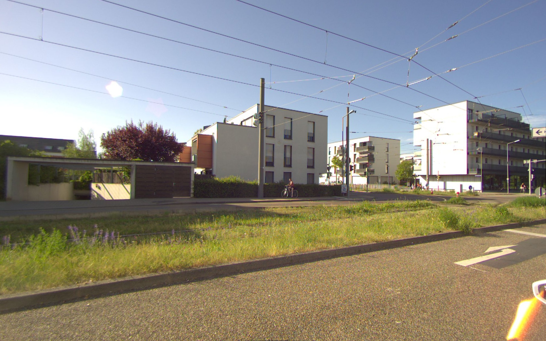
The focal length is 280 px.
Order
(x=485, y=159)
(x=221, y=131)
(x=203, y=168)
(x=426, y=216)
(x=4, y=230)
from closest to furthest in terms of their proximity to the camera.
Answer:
(x=4, y=230), (x=426, y=216), (x=221, y=131), (x=203, y=168), (x=485, y=159)

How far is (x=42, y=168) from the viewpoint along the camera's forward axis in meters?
23.3

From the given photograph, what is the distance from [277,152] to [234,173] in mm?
5492

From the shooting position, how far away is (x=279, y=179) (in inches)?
1027

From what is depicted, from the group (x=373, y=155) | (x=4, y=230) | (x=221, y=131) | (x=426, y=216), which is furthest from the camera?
(x=373, y=155)

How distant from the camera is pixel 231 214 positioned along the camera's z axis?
36.8ft

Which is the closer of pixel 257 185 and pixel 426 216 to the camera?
pixel 426 216

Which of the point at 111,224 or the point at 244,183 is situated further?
the point at 244,183

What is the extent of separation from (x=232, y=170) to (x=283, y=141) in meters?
6.73

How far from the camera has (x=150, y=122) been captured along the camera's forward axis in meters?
28.0

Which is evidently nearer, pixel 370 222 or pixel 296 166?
pixel 370 222

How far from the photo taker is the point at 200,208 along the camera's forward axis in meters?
12.8

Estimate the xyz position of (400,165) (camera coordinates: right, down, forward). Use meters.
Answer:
(29.48, -1.59, 65.71)

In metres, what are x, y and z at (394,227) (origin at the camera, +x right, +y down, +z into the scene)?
(3.22, 1.43, 7.54)

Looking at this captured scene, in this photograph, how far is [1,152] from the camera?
20.0 meters

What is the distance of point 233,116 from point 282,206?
22458 mm

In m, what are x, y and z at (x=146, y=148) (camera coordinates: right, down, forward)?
(-11.64, -2.07, 25.27)

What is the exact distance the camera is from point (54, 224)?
7898mm

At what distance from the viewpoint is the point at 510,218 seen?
962 cm

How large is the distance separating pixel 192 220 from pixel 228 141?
1801cm

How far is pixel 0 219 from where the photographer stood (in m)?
9.01

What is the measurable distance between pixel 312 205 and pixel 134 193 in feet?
42.1

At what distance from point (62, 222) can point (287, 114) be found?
24.6 meters
